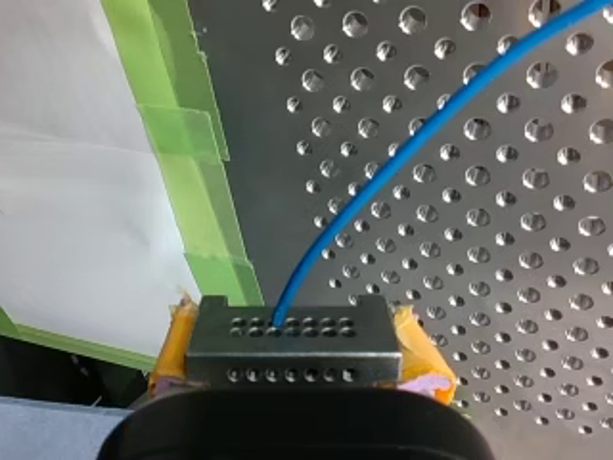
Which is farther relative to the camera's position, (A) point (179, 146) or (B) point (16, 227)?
(B) point (16, 227)

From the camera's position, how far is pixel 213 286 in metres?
0.338

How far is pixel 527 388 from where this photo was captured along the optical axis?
0.291 m

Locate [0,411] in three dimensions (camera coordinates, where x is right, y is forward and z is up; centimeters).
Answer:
(-25.5, 47.0, -15.1)

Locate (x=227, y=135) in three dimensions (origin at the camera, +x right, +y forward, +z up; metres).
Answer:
(-0.036, 0.258, 0.042)

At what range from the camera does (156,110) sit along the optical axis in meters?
0.264

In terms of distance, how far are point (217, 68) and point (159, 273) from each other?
6.20 inches

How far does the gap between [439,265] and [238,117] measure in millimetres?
110

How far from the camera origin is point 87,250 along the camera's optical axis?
1.225 ft

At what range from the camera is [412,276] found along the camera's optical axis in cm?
27.1

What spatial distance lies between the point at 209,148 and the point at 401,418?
21.1 centimetres

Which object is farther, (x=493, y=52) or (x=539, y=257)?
(x=539, y=257)

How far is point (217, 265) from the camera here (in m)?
0.324

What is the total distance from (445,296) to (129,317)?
0.238 metres

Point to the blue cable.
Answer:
[391, 169]

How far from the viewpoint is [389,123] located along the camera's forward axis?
223 millimetres

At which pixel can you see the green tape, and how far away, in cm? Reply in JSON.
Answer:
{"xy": [194, 181], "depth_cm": 28.6}

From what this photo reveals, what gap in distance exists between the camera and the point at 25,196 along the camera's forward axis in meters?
0.371

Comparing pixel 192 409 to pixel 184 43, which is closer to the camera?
pixel 192 409
